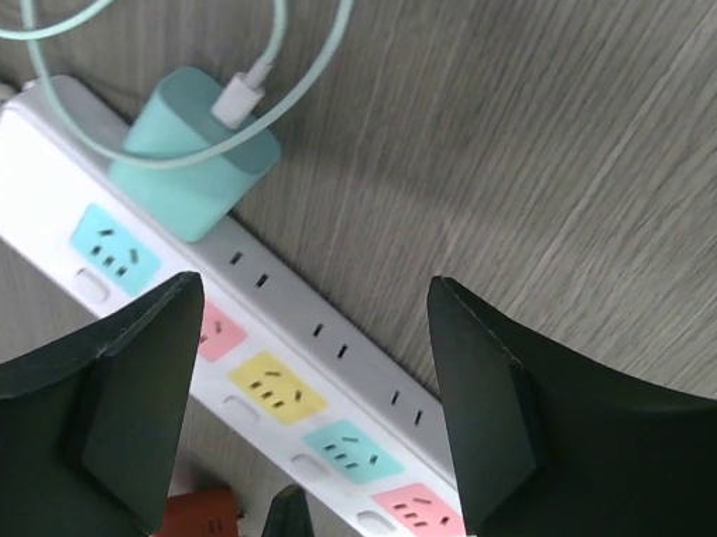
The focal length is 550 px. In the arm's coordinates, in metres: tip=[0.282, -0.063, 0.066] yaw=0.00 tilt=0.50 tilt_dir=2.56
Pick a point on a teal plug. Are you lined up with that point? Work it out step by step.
Teal plug: at (191, 198)
Where the gripper would land: (379, 196)
Gap right in the image ≈ -0.054 m
Gap up in the image ≈ 0.003 m
Image right, in the arm's axes = (cos(yaw), sin(yaw)) = (cos(0.00), sin(0.00)) = (1.000, 0.000)
Image up, in the arm's axes = (-sin(yaw), cos(yaw)) = (0.000, 1.000)
Move = gap right × image right + gap up × image up = -0.054 × (1.000, 0.000) + 0.003 × (0.000, 1.000) = (-0.054, 0.003) m
New position = tip + move = (0.282, -0.063) + (-0.054, 0.003) = (0.228, -0.060) m
Distance to move = √((-0.054)² + 0.003²) = 0.054 m
Lined up (within 0.02 m)? 0.054 ≥ 0.02, so no
